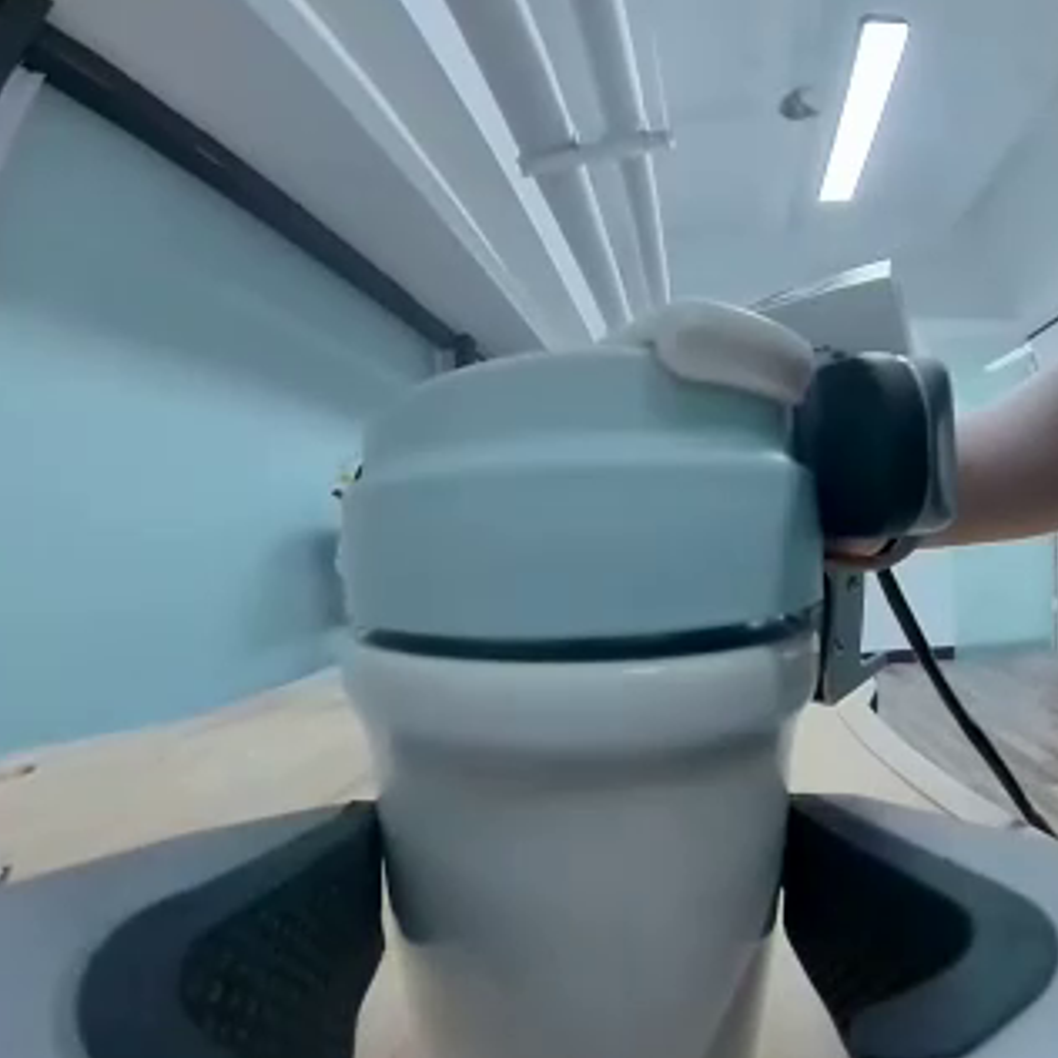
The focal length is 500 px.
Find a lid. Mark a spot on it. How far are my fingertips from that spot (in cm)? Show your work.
Where the fingertips would meet: at (611, 801), depth ≈ 11.0 cm
Lid: at (617, 493), depth ≈ 5.3 cm
Forward = object depth - fingertip depth = 5.3 - 11.0 = -5.7 cm
Right of the fingertips ≈ -0.4 cm
Down from the fingertips ≈ -6.1 cm
Distance = √(forward² + right² + down²) = √((-5.7)² + (-0.4)² + (-6.1)²) = 8.4 cm
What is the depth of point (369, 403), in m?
1.44
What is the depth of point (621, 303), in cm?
213.0
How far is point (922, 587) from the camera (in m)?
3.32
